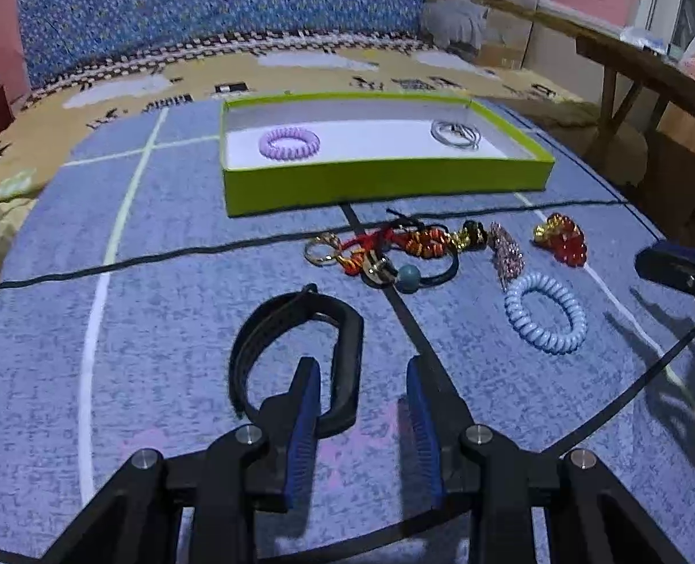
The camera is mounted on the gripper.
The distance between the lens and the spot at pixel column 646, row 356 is 15.7 centimeters.
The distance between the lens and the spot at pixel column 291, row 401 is 9.2 centimeters.
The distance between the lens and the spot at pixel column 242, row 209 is 21.4 centimeters.
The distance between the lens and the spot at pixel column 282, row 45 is 101.0 centimeters.
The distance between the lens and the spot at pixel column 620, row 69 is 45.8 centimeters.
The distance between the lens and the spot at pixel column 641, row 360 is 15.5 centimeters.
